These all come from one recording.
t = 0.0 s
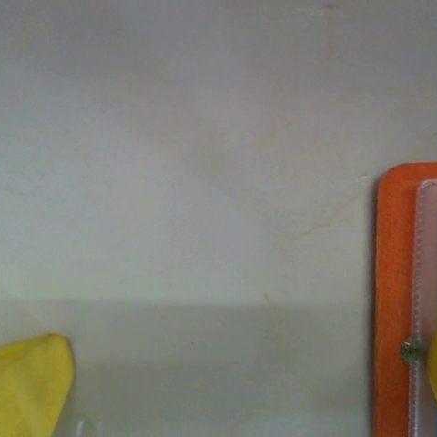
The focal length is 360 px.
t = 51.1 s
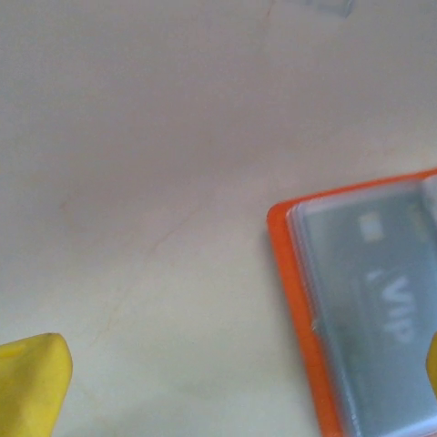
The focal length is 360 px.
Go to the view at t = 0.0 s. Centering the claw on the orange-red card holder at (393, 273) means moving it 0.041 m right and 0.015 m up.
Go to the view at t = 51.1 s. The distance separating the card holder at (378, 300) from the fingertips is 0.084 m.
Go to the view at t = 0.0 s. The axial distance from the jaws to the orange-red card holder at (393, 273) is 0.014 m.
